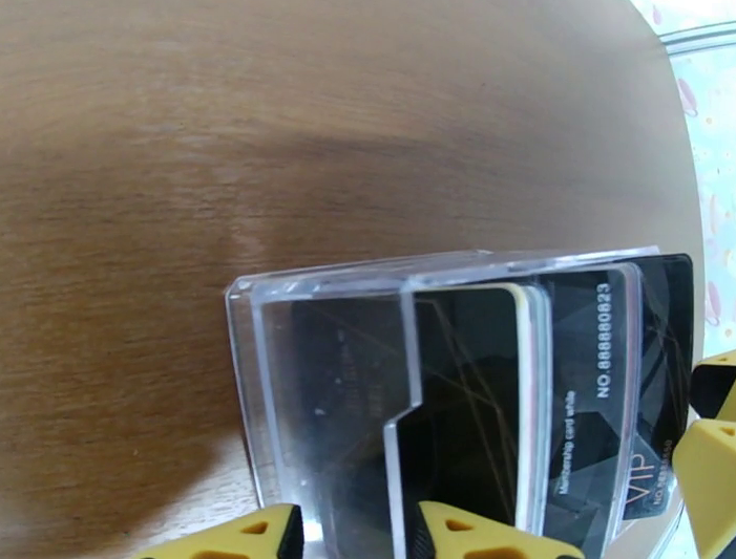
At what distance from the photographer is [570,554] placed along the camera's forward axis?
5.8 cm

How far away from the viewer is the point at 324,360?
92mm

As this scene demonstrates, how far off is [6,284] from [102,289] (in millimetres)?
24

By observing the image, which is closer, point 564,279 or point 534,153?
point 564,279

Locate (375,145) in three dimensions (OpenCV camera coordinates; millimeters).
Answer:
(2, -40, 128)

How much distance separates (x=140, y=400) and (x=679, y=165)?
509 millimetres

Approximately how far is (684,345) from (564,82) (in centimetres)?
16.2

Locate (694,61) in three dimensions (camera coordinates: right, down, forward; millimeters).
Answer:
(511, -348, 467)

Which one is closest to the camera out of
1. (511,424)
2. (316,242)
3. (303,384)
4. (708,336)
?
(511,424)

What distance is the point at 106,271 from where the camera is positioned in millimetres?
84

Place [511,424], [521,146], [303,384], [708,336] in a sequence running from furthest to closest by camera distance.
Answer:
[708,336] → [521,146] → [303,384] → [511,424]

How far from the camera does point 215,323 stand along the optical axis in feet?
0.33

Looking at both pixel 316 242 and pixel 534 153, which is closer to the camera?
pixel 316 242

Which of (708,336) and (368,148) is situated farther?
(708,336)

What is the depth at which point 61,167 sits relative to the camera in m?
0.08

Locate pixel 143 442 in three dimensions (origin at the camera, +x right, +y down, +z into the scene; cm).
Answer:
(-5.2, 3.7, 8.8)

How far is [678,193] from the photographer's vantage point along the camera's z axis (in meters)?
0.36

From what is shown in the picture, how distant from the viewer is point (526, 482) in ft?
0.24

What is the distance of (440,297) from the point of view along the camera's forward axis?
8.0cm

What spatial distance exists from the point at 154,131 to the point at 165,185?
0.01 m

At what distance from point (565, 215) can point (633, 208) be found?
0.358ft

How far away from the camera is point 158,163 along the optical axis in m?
0.09

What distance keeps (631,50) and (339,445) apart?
0.41 meters
